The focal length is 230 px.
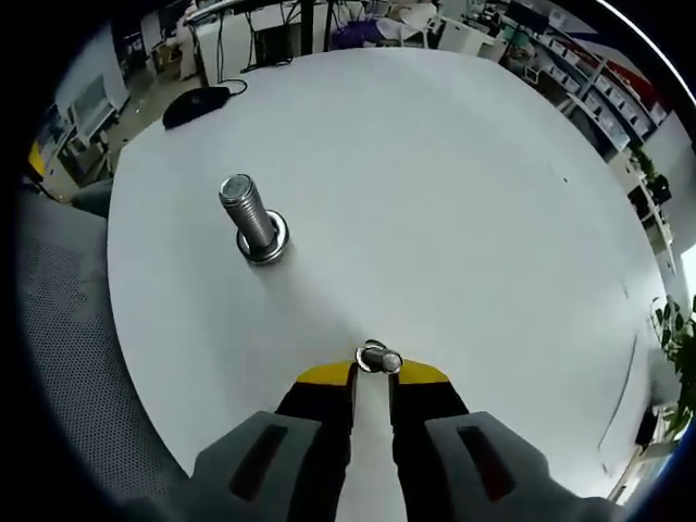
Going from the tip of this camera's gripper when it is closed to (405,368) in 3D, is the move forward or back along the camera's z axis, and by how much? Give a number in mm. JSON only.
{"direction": "back", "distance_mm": 39}

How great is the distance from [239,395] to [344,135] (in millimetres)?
239

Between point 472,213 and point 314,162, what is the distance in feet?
0.484

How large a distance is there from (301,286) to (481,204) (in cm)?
17.3

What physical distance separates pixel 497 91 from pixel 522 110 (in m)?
0.072

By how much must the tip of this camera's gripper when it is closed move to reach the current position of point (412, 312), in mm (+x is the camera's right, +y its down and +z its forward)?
(21, -20, 20)

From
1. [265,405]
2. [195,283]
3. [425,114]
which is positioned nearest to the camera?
[265,405]

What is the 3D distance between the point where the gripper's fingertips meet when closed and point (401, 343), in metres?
0.017

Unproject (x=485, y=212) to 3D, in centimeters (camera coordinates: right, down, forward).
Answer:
(11.3, -4.3, 19.0)

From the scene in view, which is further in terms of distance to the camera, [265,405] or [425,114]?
[425,114]

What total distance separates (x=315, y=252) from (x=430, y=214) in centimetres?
9.6

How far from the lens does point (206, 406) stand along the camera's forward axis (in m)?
0.104

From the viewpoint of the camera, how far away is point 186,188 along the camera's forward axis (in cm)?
16.4

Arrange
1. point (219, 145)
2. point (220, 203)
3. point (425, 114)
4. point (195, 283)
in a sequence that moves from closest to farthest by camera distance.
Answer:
point (195, 283) < point (220, 203) < point (219, 145) < point (425, 114)

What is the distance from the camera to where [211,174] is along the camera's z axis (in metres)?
0.173

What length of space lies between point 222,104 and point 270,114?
0.316 feet

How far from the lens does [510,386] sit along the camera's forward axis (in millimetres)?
132

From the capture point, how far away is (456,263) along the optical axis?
166mm

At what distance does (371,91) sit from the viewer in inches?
9.94

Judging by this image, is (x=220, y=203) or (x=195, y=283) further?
(x=220, y=203)

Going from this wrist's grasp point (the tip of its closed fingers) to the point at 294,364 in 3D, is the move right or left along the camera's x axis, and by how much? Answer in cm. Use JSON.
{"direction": "left", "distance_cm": 5.4}

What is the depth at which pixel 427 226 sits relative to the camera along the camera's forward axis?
17.5cm

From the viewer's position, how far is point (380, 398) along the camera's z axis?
124 millimetres

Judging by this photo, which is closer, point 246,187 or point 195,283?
point 246,187

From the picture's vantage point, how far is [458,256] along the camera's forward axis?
169 millimetres

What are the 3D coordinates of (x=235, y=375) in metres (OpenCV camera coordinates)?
(-0.083, 0.075, 0.117)

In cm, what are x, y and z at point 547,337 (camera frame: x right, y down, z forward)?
(16.7, 7.1, 15.0)
